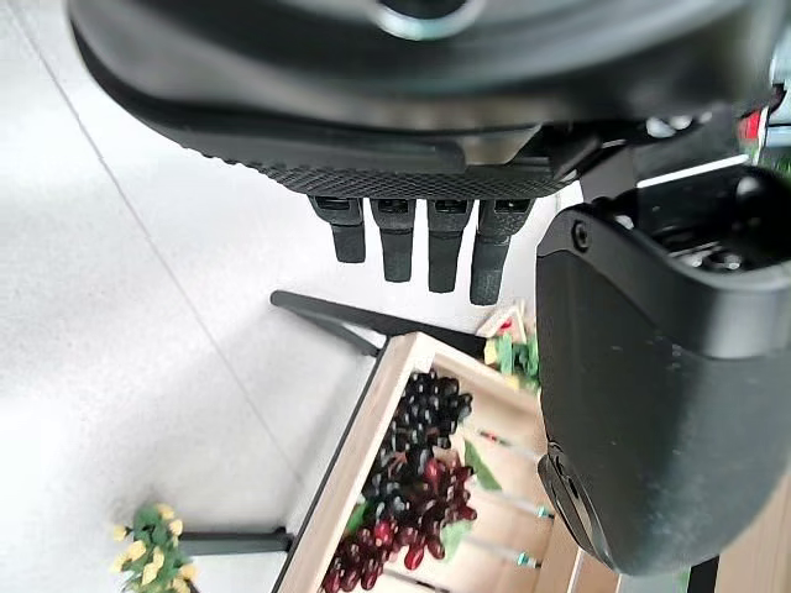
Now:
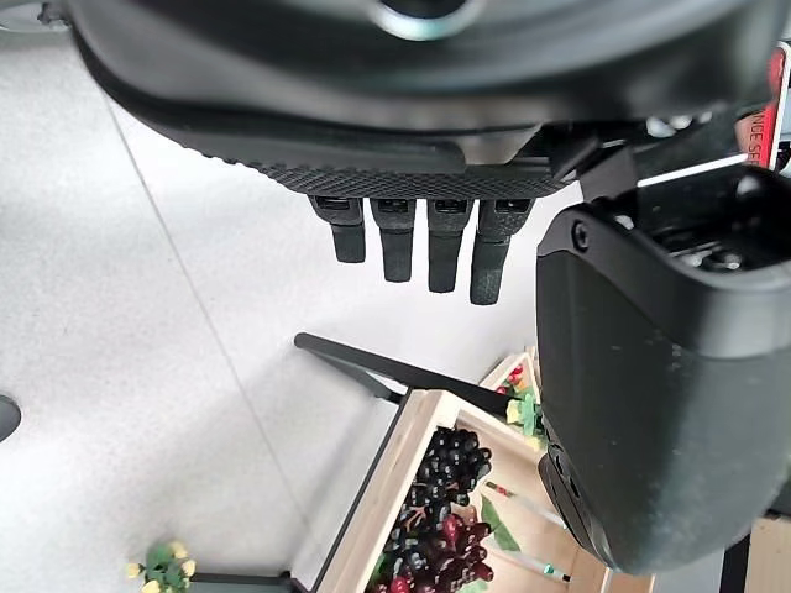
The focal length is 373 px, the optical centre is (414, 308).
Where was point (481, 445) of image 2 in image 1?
[462, 390]
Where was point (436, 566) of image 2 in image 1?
[419, 508]
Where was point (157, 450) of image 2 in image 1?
[133, 413]
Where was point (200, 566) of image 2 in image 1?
[189, 525]
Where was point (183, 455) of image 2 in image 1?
[162, 417]
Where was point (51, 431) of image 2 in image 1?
[15, 398]
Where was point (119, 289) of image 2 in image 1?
[69, 246]
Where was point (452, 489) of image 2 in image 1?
[433, 434]
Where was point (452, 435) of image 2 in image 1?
[433, 382]
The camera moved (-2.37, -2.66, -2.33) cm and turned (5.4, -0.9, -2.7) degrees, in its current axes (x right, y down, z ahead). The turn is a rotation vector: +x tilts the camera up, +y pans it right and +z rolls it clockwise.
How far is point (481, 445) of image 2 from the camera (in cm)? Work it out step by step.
In image 1: (462, 390)
Lens distortion: small
Corrected for the turn = (462, 390) rotated by (-5.4, 0.9, 2.7) degrees = (464, 430)
Disparity in x = 464 - 481 = -17 px
Pixels from centre = 464 - 414 = 50 px
Depth = (focal length · move right - pixels from centre · move ahead) / disparity = (373 · (-2.37) - 50 · (-2.33)) / (-17) = (-884.01 - (-116.5)) / (-17) = -767.51 / (-17) = 45.1 cm
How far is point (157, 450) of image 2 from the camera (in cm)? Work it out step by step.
In image 1: (133, 413)
Lens distortion: small
Corrected for the turn = (133, 413) rotated by (-5.4, 0.9, 2.7) degrees = (128, 437)
Disparity in x = 128 - 157 = -29 px
Pixels from centre = 128 - 414 = -286 px
Depth = (focal length · move right - pixels from centre · move ahead) / disparity = (373 · (-2.37) - (-286) · (-2.33)) / (-29) = (-884.01 - 666.38) / (-29) = -1550.39 / (-29) = 53.5 cm
